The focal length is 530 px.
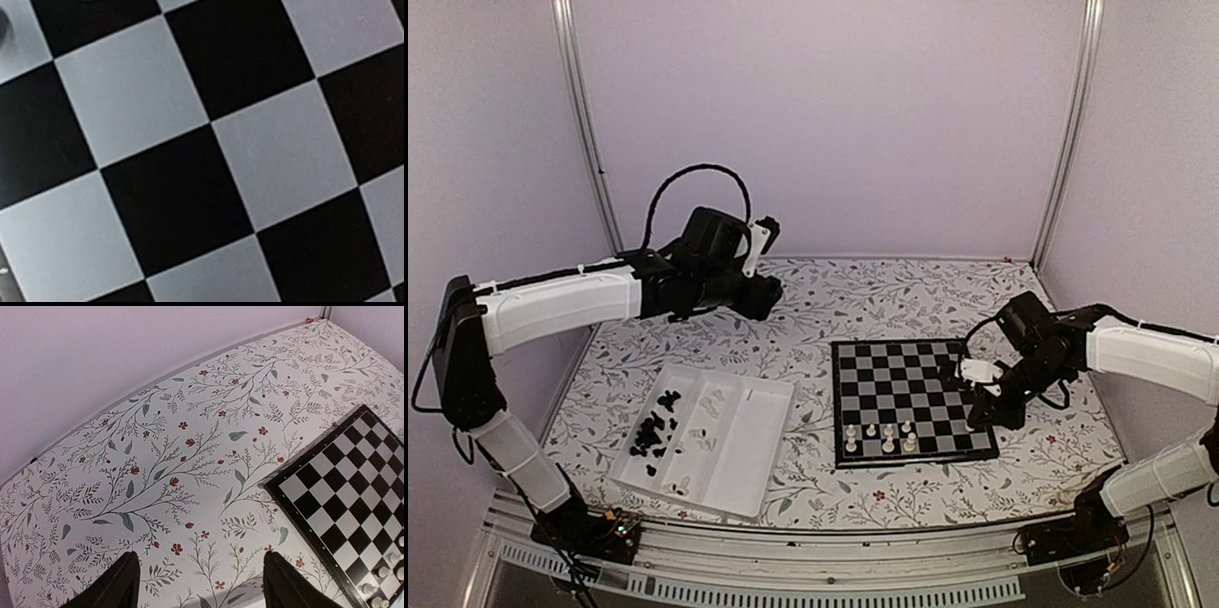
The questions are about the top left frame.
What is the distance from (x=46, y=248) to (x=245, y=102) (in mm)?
65

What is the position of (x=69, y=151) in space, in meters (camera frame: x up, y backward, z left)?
(0.000, -0.136, 0.034)

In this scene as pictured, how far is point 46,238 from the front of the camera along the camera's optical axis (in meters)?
0.14

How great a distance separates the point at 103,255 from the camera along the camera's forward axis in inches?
5.38

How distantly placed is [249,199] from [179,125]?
27mm

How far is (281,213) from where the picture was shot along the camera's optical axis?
141 mm

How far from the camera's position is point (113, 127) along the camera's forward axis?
0.450 feet

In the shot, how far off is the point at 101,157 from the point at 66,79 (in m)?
0.02

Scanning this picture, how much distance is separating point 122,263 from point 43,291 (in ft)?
0.08

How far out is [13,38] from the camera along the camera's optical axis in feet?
0.44

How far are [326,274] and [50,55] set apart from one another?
95 millimetres

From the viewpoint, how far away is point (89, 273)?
13.6 centimetres

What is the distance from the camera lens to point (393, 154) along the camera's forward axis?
0.14 metres

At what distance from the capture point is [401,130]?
0.474 ft

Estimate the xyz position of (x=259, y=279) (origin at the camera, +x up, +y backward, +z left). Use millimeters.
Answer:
(-34, -140, -16)

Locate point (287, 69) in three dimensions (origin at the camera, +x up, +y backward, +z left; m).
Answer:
(0.022, -0.141, -0.023)

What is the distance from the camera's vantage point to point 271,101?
0.14 meters
